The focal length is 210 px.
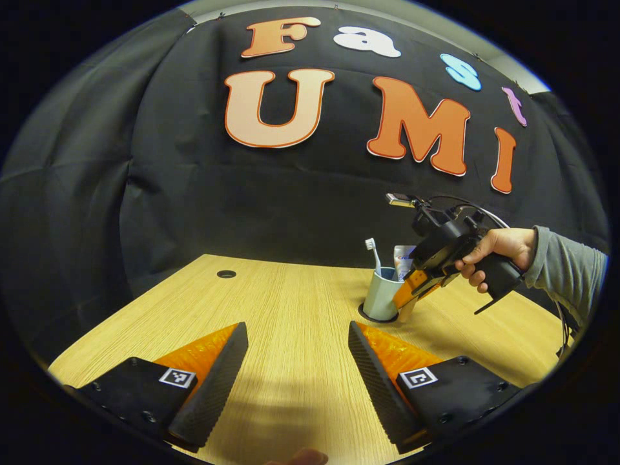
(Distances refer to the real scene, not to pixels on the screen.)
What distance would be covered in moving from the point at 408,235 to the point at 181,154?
0.806 m

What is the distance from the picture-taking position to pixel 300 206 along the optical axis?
0.604m

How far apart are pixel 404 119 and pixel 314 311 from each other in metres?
0.666

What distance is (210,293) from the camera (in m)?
0.448

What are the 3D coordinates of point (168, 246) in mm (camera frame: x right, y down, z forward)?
(-490, 53, 594)

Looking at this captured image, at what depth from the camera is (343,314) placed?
443 millimetres

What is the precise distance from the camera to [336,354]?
0.311 m

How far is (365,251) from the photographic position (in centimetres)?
65.9

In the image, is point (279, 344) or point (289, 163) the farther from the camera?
point (289, 163)

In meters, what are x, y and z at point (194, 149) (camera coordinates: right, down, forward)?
(-0.357, -0.301, 0.528)

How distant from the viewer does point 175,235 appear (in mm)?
598

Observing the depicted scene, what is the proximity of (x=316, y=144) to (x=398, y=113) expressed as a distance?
0.291 m

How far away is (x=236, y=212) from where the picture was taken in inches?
23.72

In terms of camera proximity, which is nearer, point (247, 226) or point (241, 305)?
point (241, 305)

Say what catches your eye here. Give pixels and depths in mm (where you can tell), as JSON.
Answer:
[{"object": "desktop", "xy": [285, 303], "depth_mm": 460}, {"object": "cup", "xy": [382, 296]}, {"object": "coaster", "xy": [363, 315], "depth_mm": 435}]

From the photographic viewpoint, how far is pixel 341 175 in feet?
1.884

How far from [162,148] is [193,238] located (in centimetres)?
37.0
